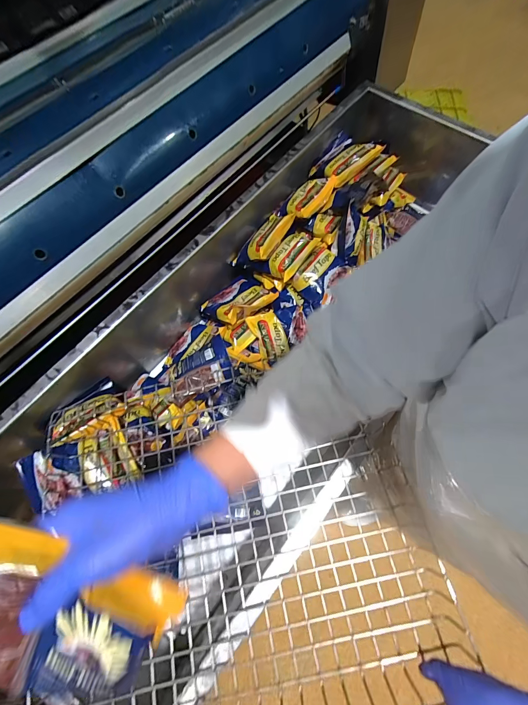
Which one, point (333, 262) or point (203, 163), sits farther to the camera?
point (333, 262)

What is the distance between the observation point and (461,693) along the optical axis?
11.55 inches

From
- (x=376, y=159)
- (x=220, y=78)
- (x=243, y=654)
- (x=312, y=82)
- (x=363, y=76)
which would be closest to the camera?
(x=243, y=654)

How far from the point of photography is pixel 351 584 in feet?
1.283

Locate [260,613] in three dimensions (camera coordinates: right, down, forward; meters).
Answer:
(-0.004, 0.342, 0.389)

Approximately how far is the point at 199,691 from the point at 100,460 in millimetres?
335

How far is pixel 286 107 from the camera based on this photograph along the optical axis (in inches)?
24.87

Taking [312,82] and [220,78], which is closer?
[220,78]

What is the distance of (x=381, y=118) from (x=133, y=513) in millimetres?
1052

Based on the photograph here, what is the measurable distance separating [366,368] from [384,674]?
37.7cm

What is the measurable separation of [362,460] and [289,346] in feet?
1.036

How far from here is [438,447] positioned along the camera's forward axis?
0.247 metres

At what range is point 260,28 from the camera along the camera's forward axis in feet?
1.848

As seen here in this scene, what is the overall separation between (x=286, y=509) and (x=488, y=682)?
0.254 m

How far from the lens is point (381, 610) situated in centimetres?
37.7

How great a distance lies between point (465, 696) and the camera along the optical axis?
29.0 centimetres

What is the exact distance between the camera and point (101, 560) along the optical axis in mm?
183

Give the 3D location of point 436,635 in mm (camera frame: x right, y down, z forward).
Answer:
(211, 345, 362)

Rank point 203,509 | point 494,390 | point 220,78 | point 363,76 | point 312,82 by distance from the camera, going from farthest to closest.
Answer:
point 363,76 > point 312,82 > point 220,78 > point 203,509 > point 494,390

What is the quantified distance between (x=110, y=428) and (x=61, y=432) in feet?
0.255

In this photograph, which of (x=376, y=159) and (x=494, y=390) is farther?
(x=376, y=159)

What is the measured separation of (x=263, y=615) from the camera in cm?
39.1

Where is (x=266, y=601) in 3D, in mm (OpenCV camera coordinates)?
(4, 330, 393)
